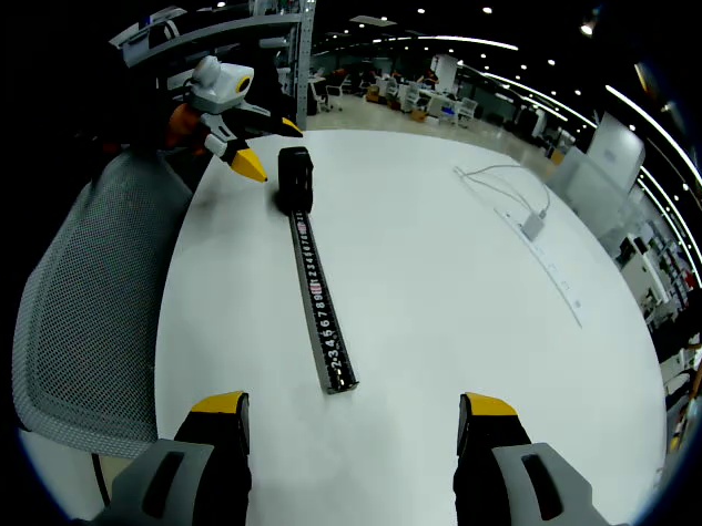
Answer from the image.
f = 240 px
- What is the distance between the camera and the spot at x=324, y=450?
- Approximately 13.4 cm.
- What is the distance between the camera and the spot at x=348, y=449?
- Approximately 13.7 cm.
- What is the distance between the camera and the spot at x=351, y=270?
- Approximately 25.1 cm.
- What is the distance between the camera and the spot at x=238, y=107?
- Approximately 25.0 cm.
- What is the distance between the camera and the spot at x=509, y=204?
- Approximately 40.8 cm.
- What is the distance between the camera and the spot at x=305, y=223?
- Approximately 29.3 cm.
